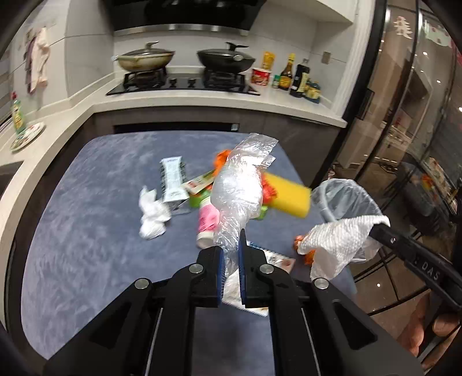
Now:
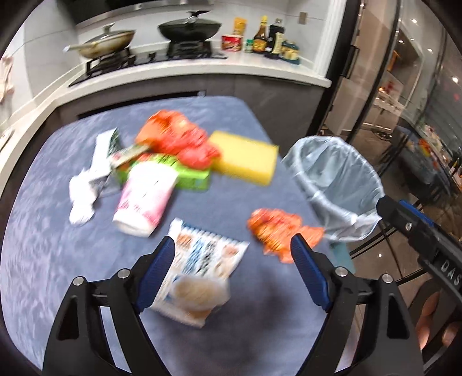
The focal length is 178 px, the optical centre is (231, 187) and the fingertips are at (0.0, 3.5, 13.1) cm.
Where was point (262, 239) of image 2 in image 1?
[303, 256]
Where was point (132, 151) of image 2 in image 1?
[205, 182]
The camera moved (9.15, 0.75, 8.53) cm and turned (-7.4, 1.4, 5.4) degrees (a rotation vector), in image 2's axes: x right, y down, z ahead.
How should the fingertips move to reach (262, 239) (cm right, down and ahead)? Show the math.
Same point in image 1: (303, 256)
Lens distortion: too large to triangulate
Estimated depth: about 20.1 cm
Right of the camera: about 3.7 cm
Down from the camera: about 6.1 cm
Offset = (right, down, depth) - fingertips = (3.7, 6.1, 20.1) - (0.0, 3.5, 13.1) = (3.7, 2.6, 7.0) cm
If I closed now, would that point be between the fingertips? no
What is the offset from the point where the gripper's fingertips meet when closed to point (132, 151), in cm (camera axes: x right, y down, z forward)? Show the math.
Same point in image 1: (205, 182)
Lens distortion: too large to triangulate
Estimated depth: about 24.2 cm
Right of the camera: about -15.3 cm
Down from the camera: about -5.6 cm
Offset = (right, down, depth) - fingertips = (-15.3, -5.6, 24.2) - (0.0, 3.5, 13.1) = (-15.3, -9.1, 11.1) cm
If I closed now, would that point be between the fingertips? no
